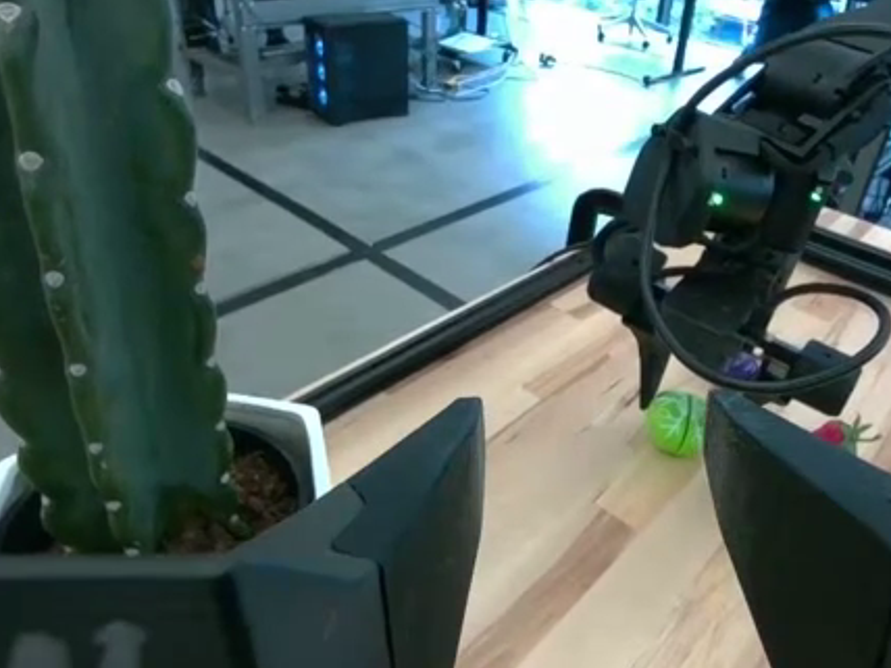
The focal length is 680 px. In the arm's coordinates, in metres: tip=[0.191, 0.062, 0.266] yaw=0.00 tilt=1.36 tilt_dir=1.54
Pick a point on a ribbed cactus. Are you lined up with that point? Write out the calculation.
Ribbed cactus: pixel (38, 90)
Where the gripper would land if it went straight down: below the image
Error right in the image ~ -0.130 m
Error up in the image ~ 0.078 m
Image right, in the arm's axes = (cos(yaw), sin(yaw)) = (cos(0.00), sin(0.00)) = (1.000, 0.000)
Image up, in the arm's axes = (-sin(yaw), cos(yaw)) = (0.000, 1.000)
Move = error right * image right + error up * image up = -0.130 * (1.000, 0.000) + 0.078 * (0.000, 1.000) = (-0.130, 0.078) m
Target = tip + move = (0.191, 0.062) + (-0.130, 0.078) = (0.061, 0.140) m
Distance to move = sqrt((-0.130)**2 + 0.078**2) = 0.152 m
Lined up (within 0.02 m)? 0.152 >= 0.02, so no
